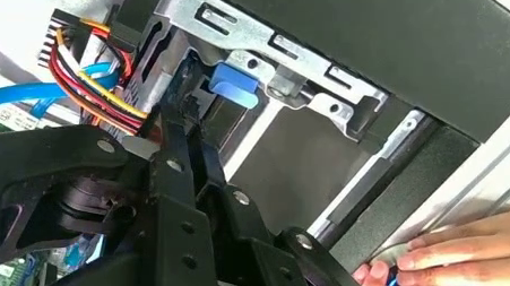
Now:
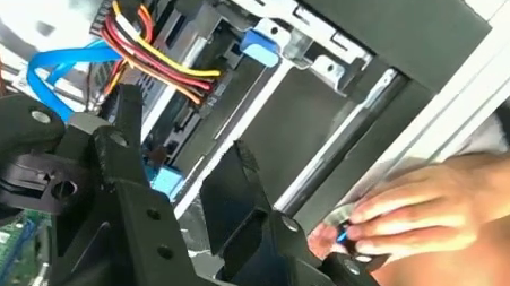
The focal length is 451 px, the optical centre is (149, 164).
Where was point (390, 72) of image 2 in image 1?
[415, 115]
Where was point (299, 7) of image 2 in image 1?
[276, 35]
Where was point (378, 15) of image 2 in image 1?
[388, 42]
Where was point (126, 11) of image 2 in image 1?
[76, 41]
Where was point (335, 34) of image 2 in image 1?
[331, 68]
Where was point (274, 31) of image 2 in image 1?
[252, 64]
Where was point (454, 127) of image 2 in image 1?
out of view
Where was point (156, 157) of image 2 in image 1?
hidden
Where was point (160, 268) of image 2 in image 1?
on the gripper
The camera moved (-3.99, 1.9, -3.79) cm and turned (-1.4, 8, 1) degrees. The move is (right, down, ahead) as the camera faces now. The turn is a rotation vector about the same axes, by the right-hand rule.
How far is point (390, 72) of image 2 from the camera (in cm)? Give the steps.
Match in image 1: (415, 115)
Lens distortion: small
With the camera's turn undone = (415, 115) rotated by (1.4, -8, -1) degrees = (336, 104)
Shift in x = 336 - 390 = -54 px
Pixels from centre = 336 - 149 = 187 px
Depth = (focal length · move right - pixels from centre · move ahead) / shift = (451 · (-3.99) - 187 · (-3.79)) / (-54) = (-1799.49 - (-708.73)) / (-54) = -1090.76 / (-54) = 20.2 cm
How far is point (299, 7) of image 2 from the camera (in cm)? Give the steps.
Match in image 1: (276, 35)
Lens distortion: small
With the camera's turn undone = (276, 35) rotated by (1.4, -8, -1) degrees = (209, 25)
Shift in x = 209 - 299 = -90 px
Pixels from centre = 209 - 149 = 60 px
Depth = (focal length · move right - pixels from centre · move ahead) / shift = (451 · (-3.99) - 60 · (-3.79)) / (-90) = (-1799.49 - (-227.4)) / (-90) = -1572.09 / (-90) = 17.5 cm
